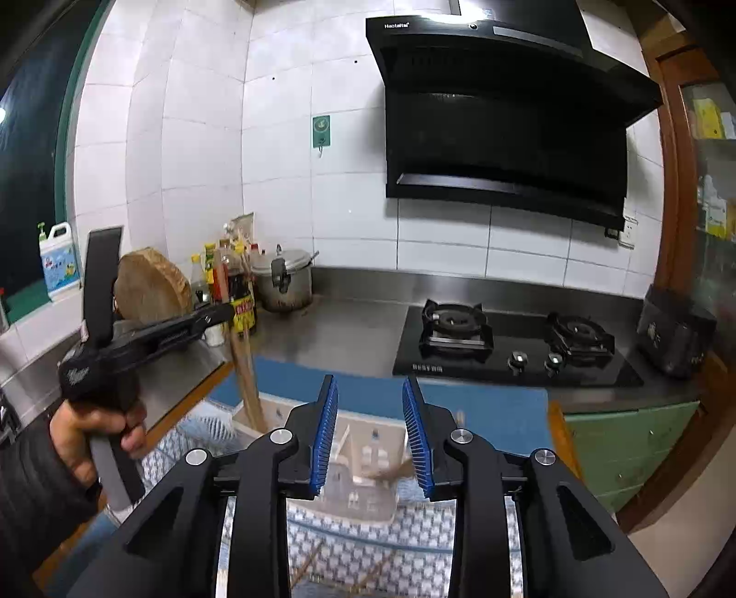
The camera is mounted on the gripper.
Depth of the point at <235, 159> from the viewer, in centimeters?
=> 94.2
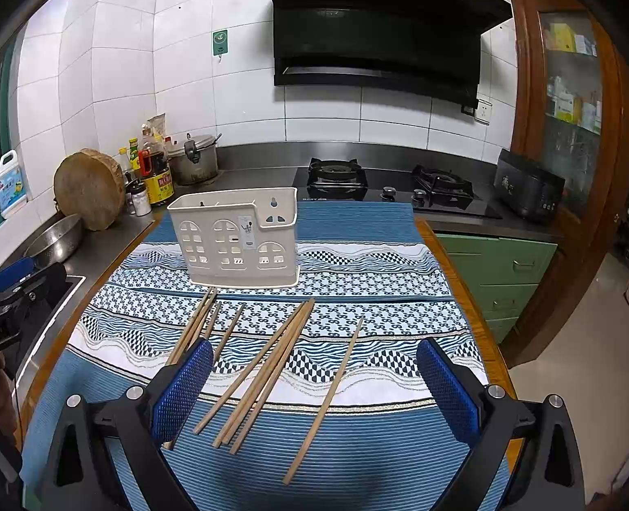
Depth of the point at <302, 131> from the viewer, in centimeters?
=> 101.6
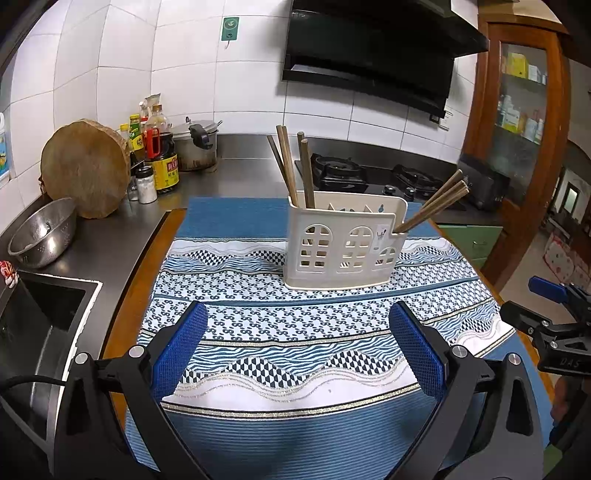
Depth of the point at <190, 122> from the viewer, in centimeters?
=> 77.0
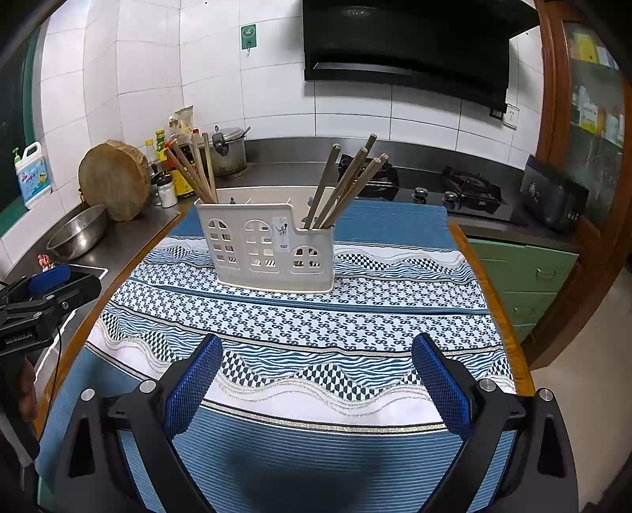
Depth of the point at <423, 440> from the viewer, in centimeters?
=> 19.0
